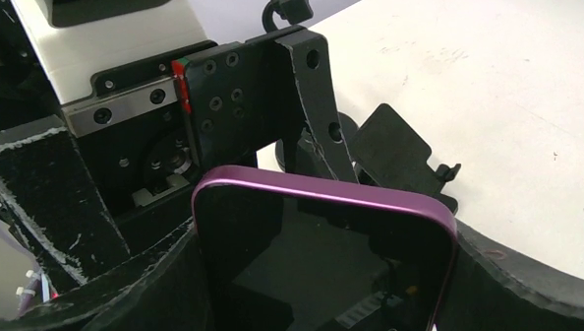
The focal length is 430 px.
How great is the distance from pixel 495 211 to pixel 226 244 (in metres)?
0.371

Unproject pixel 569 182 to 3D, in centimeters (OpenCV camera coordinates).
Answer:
(28.0, 1.7, 40.6)

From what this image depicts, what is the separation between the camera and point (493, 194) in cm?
42.3

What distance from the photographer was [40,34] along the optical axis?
0.140 metres

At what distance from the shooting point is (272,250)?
0.109 metres

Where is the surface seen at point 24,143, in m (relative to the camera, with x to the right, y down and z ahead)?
(-0.072, -0.006, 0.119)

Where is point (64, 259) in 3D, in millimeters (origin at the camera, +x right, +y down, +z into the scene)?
(-66, 27, 129)

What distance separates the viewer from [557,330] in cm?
6.9

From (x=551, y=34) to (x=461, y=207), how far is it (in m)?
0.330

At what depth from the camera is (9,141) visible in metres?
0.118

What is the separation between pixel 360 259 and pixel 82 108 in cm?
10.3

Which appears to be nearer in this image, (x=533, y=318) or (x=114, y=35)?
(x=533, y=318)

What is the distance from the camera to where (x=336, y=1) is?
805 millimetres

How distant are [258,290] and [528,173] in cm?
40.4

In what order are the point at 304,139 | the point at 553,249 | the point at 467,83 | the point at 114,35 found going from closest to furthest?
the point at 114,35, the point at 304,139, the point at 553,249, the point at 467,83

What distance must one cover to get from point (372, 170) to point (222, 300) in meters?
0.257

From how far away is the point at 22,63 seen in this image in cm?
19.5

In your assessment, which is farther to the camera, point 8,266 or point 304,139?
point 8,266

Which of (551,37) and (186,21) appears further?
(551,37)

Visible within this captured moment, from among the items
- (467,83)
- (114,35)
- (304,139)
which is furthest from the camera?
(467,83)

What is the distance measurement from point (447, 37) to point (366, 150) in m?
0.368

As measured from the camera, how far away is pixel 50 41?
0.141m

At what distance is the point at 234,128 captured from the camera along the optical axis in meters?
0.177
